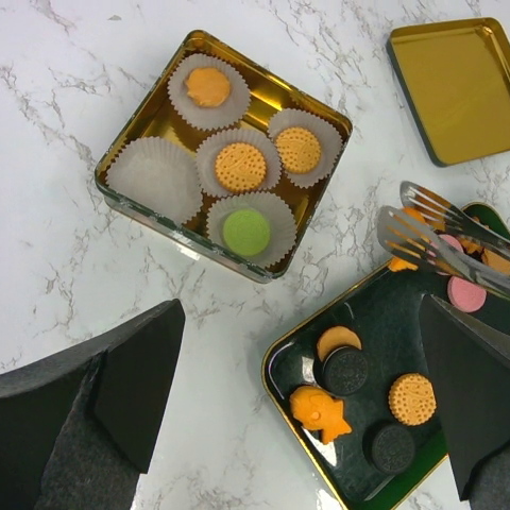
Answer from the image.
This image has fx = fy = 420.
Prompt: What's the along-axis gap between the gripper tips and the green cookie at 247,233 (mm)?
Response: 179 millimetres

Prompt: What is the remaining forward travel for the fingers to reach the orange shaped cookie at 320,411 (mm)?
Response: 47 millimetres

Prompt: Which way to the green cookie at 247,233 from the tool tip, left or right?
Response: left

Prompt: sideways move needed to align with the orange shaped cookie at 320,411 (mm)?
Response: 16 millimetres right

